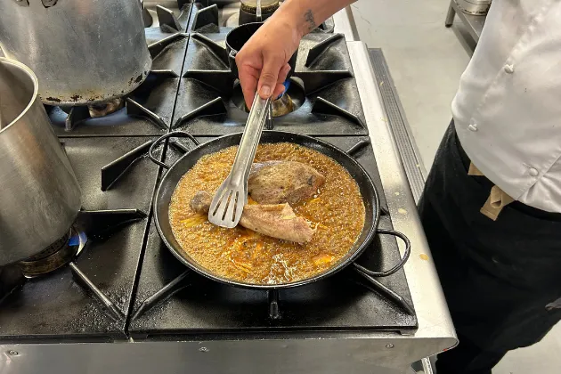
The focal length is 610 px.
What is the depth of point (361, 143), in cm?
90.4
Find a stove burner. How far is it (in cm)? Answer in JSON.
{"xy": [279, 103], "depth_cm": 100.1}
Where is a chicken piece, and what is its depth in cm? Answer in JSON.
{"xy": [264, 219], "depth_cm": 77.6}
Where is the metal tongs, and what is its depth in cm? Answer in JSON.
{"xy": [240, 168], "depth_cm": 80.8}
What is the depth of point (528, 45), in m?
0.754
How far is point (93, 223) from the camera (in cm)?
78.5
